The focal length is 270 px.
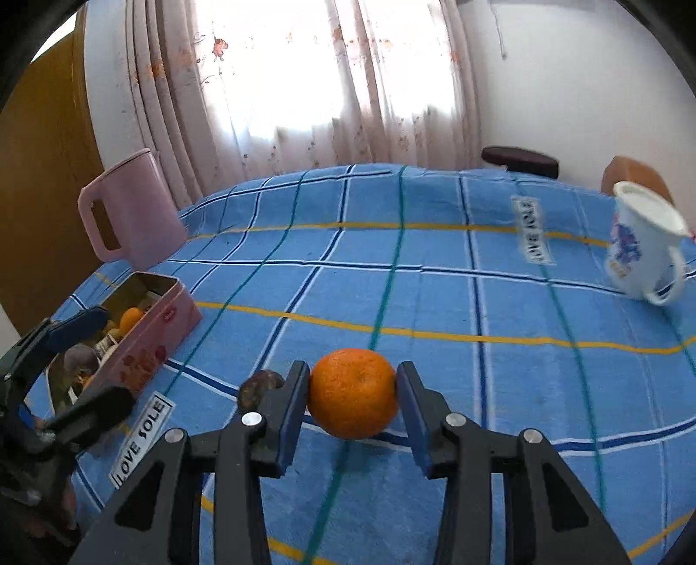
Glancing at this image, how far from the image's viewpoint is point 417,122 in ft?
4.686

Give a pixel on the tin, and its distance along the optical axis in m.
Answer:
[147,343], 0.185 m

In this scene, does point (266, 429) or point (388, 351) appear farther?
point (388, 351)

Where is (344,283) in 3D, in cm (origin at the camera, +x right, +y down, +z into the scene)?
(-0.5, -1.4, 24.3)

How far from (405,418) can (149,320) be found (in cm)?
22.1

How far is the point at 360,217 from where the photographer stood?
32.1 cm

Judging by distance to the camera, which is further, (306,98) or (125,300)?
(306,98)

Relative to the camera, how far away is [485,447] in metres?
0.062

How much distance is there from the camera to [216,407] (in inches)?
6.30

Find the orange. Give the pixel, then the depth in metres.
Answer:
(353, 393), 0.109 metres

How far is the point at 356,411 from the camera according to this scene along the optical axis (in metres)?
0.107

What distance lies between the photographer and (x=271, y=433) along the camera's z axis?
7.2 centimetres

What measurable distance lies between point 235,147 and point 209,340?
1010mm

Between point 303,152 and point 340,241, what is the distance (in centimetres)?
104.2

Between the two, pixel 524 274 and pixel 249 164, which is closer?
pixel 524 274

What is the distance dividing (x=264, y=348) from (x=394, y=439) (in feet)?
0.389

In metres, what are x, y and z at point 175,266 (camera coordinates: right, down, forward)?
(-0.279, -0.052, 0.357)

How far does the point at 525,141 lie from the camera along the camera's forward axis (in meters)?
1.575

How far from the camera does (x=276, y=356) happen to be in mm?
188
